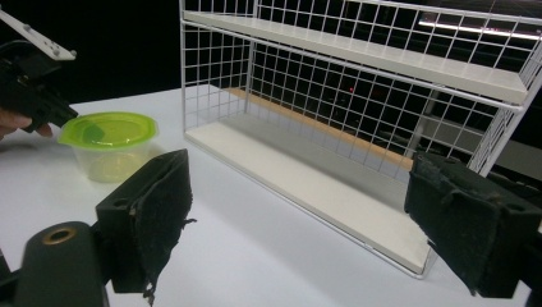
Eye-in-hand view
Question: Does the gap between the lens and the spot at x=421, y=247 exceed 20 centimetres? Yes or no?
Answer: yes

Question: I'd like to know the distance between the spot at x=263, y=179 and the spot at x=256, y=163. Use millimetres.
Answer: 39

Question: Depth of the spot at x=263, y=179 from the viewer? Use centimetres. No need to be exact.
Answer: 39

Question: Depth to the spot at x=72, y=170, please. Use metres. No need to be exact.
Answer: 0.36

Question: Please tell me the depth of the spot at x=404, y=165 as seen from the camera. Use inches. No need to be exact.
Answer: 20

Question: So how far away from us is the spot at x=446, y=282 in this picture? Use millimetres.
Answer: 288

